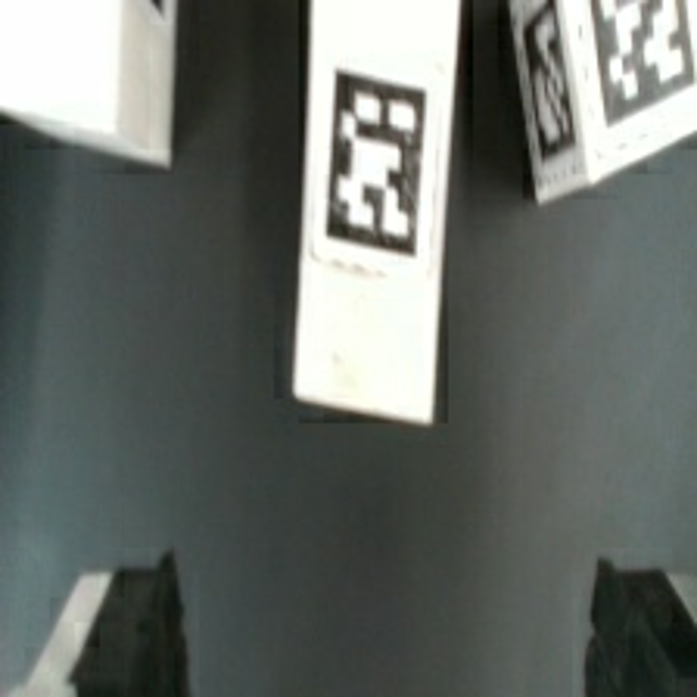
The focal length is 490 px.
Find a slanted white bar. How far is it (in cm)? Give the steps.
Location: (381, 70)
Endpoints: (305, 204), (442, 212)
Apparent size = sqrt((442 - 305)^2 + (212 - 204)^2) = 137 px
Physical size ≈ 2.9 cm
Depth = focal length * physical size / apparent size = 490 * 2.9 / 137 = 10.4 cm
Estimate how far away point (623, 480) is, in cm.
13.8
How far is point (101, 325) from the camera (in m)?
0.135
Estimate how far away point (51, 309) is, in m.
0.135
